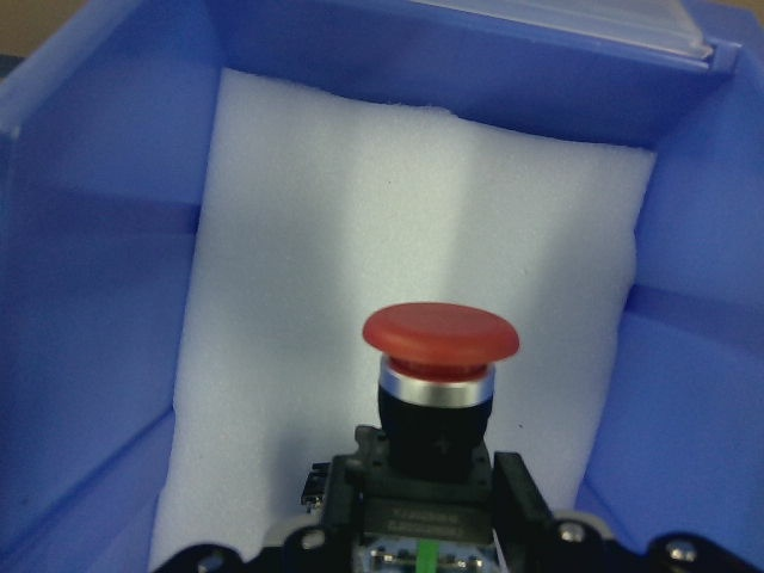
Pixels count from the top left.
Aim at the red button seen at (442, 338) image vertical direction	up
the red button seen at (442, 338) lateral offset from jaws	0.4 centimetres to the right
